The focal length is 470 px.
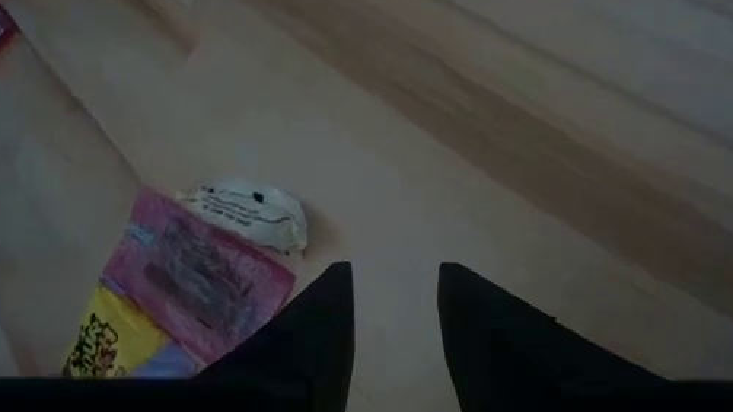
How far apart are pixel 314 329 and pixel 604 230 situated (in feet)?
0.419

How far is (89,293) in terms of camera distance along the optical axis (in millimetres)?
264

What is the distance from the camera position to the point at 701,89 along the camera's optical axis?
6.24 inches

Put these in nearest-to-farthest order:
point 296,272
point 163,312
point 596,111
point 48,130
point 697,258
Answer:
point 697,258, point 596,111, point 296,272, point 163,312, point 48,130

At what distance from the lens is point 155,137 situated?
0.268m

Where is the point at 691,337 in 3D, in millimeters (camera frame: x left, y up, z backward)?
(-99, -40, -146)

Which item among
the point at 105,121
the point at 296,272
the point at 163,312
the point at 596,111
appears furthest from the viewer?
the point at 105,121

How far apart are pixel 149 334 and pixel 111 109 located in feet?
0.485

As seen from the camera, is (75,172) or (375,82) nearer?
(375,82)

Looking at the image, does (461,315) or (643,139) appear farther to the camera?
(643,139)

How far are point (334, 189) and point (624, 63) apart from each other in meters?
0.122

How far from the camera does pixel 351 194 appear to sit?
206 mm

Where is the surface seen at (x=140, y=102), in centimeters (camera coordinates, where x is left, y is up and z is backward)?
(13.6, 6.2, -28.0)

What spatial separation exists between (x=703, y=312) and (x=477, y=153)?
0.292ft

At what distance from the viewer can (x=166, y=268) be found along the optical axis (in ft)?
0.783

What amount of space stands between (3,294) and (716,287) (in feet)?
1.229

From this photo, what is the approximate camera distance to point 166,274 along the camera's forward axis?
0.238 m

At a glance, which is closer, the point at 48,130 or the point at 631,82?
the point at 631,82

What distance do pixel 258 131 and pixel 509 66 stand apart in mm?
122

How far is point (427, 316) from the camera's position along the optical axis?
0.595ft

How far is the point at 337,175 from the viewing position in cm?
21.2

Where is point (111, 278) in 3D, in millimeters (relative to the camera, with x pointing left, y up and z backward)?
(138, -40, -253)

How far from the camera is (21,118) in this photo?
33.4cm
